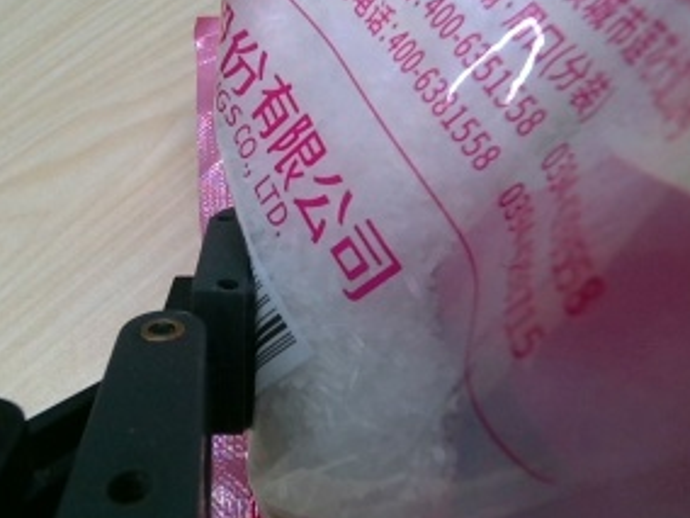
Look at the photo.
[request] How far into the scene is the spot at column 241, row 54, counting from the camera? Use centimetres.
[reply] About 9.9 cm.
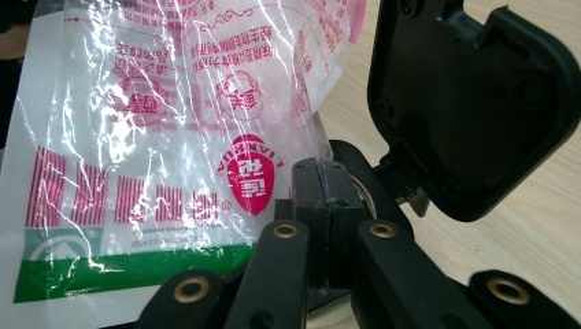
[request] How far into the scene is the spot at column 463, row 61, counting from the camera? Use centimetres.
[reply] About 8.3 cm.
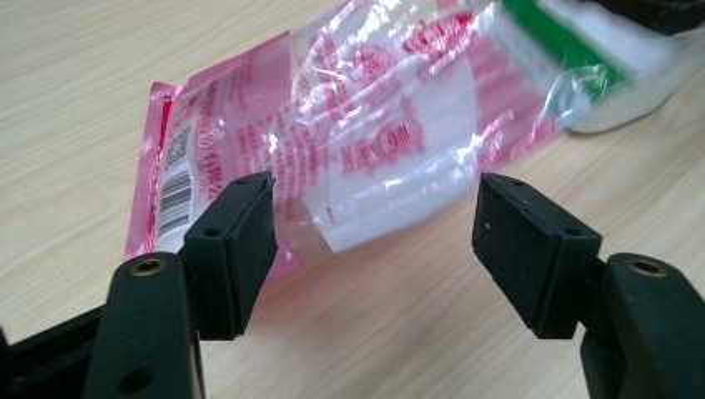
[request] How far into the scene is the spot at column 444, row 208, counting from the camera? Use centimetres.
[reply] About 19.4 cm.
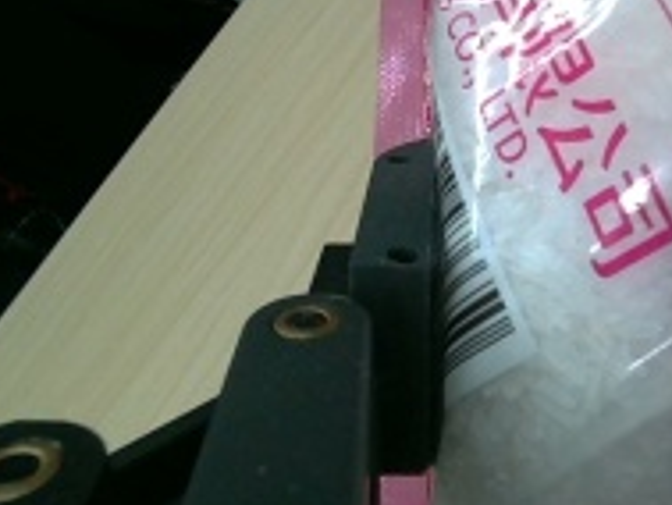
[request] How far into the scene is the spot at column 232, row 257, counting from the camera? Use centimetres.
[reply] About 35.2 cm.
